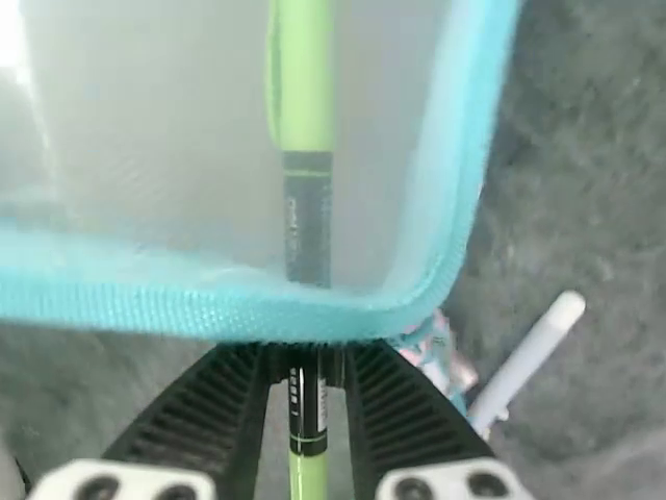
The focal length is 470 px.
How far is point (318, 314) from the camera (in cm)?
11.4
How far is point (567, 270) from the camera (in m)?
0.196
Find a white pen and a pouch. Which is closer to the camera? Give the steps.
White pen: at (526, 359), depth: about 21.4 cm
Pouch: at (156, 156), depth: about 16.2 cm
Compare the depths: 16.2 < 21.4
Answer: pouch
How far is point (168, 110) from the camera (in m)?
0.157
